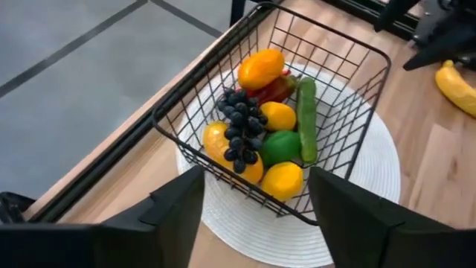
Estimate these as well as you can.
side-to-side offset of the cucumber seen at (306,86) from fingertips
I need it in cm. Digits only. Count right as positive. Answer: +10.7
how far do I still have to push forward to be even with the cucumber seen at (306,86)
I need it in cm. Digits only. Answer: 33.3
